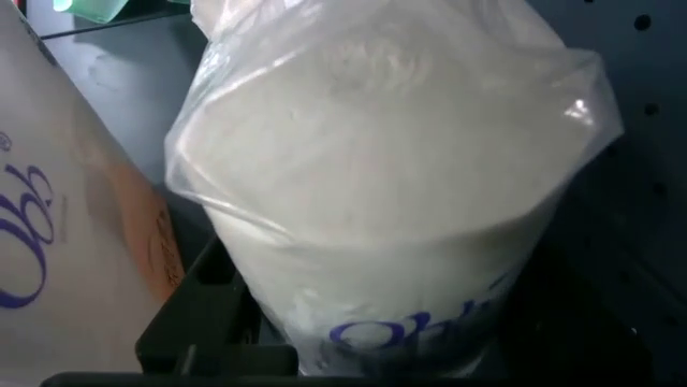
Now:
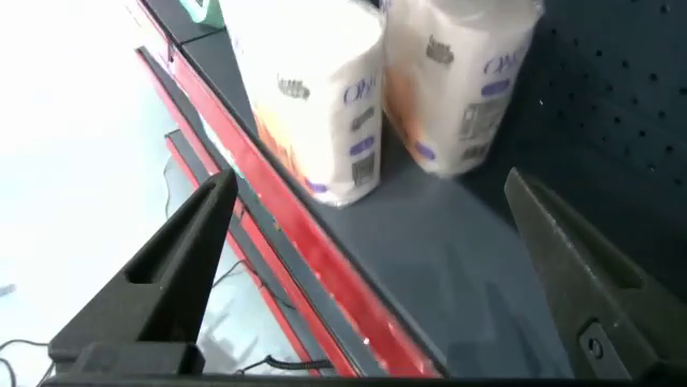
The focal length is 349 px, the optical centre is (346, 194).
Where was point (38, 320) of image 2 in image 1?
out of view
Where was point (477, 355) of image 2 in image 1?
out of view
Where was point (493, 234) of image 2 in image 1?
out of view
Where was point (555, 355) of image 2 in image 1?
out of view
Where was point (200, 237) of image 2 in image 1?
on the gripper
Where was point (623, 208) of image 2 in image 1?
out of view
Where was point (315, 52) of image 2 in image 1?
out of view
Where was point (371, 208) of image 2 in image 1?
out of view
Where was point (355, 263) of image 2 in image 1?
out of view
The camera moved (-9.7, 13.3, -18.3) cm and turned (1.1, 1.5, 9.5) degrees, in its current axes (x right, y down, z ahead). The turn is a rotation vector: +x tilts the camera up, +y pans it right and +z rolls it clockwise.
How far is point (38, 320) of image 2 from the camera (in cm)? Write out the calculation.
Match in image 1: out of view, so can't triangulate
Depth by eye ≈ 119.6 cm
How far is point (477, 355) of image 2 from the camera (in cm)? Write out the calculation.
Match in image 1: out of view, so can't triangulate
Depth by eye ≈ 24.4 cm
